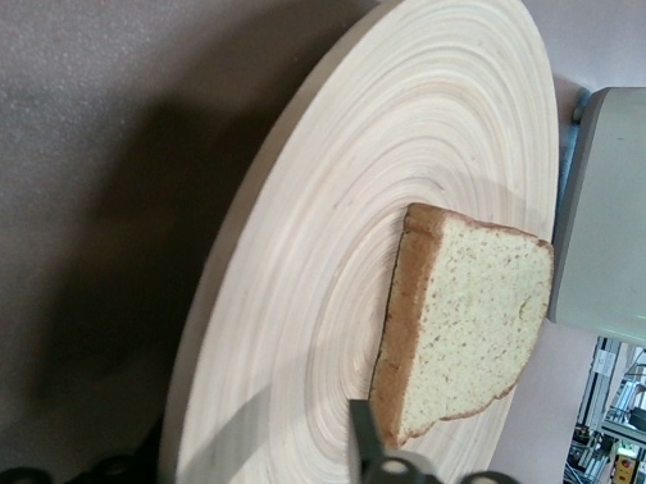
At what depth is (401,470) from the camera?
4.48 inches

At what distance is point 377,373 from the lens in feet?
0.75

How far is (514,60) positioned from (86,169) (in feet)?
0.65

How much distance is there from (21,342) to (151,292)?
3.6 centimetres

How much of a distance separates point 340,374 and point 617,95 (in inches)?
16.20

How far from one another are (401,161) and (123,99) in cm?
11.2

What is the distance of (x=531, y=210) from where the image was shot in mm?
318

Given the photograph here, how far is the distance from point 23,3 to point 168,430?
0.317 feet

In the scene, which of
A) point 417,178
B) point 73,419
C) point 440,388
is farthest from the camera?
point 440,388

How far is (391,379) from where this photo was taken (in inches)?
8.81

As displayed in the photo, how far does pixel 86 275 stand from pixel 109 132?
1.44 inches

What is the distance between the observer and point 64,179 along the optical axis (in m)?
0.12

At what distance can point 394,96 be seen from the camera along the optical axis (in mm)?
174

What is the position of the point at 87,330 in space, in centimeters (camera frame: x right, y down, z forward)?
(-6.2, 2.3, 12.7)

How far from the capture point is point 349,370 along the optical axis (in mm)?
210

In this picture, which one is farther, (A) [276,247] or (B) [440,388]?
(B) [440,388]

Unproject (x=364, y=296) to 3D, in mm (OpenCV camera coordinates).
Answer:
(17, 23, 206)

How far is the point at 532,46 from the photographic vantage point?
0.24 m

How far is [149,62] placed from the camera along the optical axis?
0.415 ft

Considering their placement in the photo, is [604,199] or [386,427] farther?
[604,199]

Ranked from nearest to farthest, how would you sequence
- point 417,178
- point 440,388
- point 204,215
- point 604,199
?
point 204,215 → point 417,178 → point 440,388 → point 604,199

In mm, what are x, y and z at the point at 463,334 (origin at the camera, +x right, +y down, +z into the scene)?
(70, 47, 252)

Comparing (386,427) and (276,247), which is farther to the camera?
(386,427)
